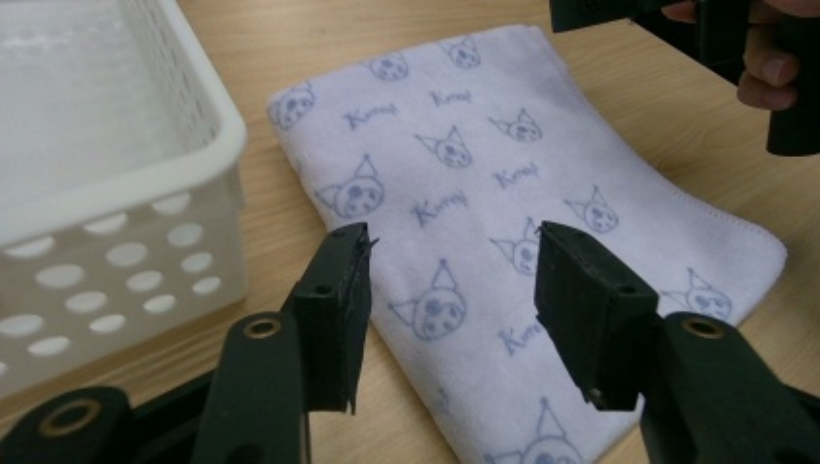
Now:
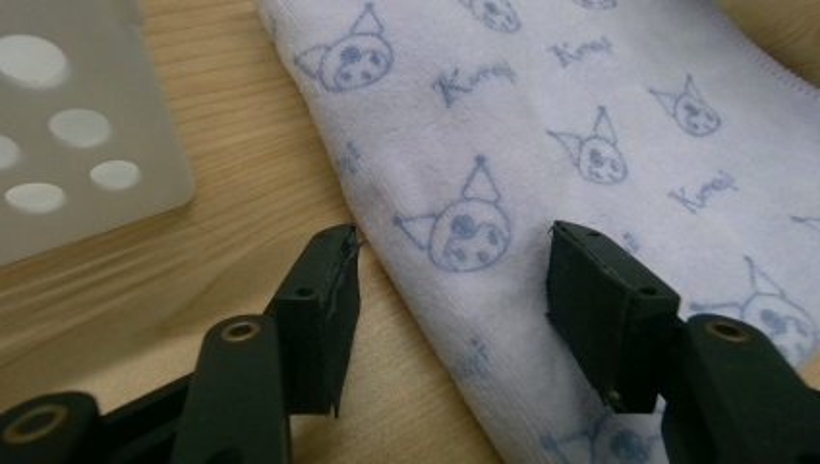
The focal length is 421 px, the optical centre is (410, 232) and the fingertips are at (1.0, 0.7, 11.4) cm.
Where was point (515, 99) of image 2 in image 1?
[467, 218]
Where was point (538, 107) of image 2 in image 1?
[484, 221]
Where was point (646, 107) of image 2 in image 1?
[563, 214]
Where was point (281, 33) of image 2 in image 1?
[305, 173]
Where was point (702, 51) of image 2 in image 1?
[606, 166]
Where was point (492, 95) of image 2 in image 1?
[451, 217]
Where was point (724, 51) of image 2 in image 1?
[622, 165]
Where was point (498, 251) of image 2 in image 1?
[457, 321]
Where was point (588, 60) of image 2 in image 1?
[520, 183]
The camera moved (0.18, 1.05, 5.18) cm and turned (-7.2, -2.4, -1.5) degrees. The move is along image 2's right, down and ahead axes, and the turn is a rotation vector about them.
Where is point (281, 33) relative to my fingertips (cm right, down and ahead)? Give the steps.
Match in image 1: (305, 173)
Lens distortion: small
Corrected for the turn = (305, 173) rotated by (7.2, 2.4, 1.5) degrees = (323, 116)
Shift in y = 116 - 33 = 83 px
Pixels from centre = 116 - 232 = -116 px
Depth = (focal length * move down - pixels from centre * move ahead) / shift = (421 * 1.05 - (-116) * 5.18) / 83 = (442.05 - (-600.88)) / 83 = 1042.93 / 83 = 12.6 cm
Right of the camera = (x - centre x) * depth / focal length = (281 - 410) * 12.6 / 421 = -3.9 cm
Down from the camera = (y - centre y) * depth / focal length = (33 - 232) * 12.6 / 421 = -6.0 cm
Offset = (right, down, depth) - fingertips = (-3.9, -6.0, 12.6) - (1.0, 0.7, 11.4) = (-4.9, -6.7, 1.2) cm
Between the fingers? no
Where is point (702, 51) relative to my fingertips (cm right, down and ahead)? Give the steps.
Match in image 1: (606, 166)
Lens distortion: small
Corrected for the turn = (606, 166) rotated by (7.2, 2.4, 1.5) degrees = (636, 114)
Shift in x = 636 - 702 = -66 px
Pixels from centre = 636 - 410 = 226 px
Depth = (focal length * move right - pixels from centre * move ahead) / shift = (421 * 0.18 - 226 * 5.18) / (-66) = (75.78 - 1170.68) / (-66) = -1094.9 / (-66) = 16.6 cm
Right of the camera: about 11.7 cm
Down from the camera: about -7.2 cm
Offset = (right, down, depth) - fingertips = (11.7, -7.2, 16.6) - (1.0, 0.7, 11.4) = (10.7, -7.9, 5.2) cm
Between the fingers? no
